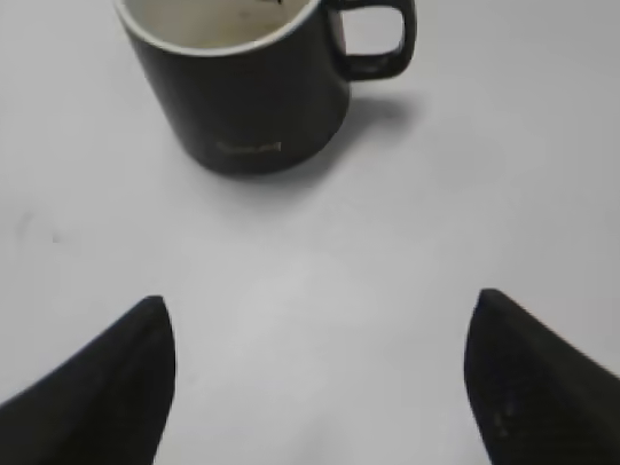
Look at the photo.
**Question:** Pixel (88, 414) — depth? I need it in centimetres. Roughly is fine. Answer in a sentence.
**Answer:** From the viewpoint of this photo, pixel (88, 414) is 8 centimeters away.

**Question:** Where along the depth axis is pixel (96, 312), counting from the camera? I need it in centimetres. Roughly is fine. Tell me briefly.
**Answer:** In camera coordinates, pixel (96, 312) has a depth of 25 centimeters.

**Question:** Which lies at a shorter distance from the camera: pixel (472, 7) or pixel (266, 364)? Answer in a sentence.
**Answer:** When pixel (472, 7) and pixel (266, 364) are compared by distance to the camera, the closer is pixel (266, 364).

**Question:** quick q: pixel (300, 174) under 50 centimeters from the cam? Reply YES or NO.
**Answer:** YES

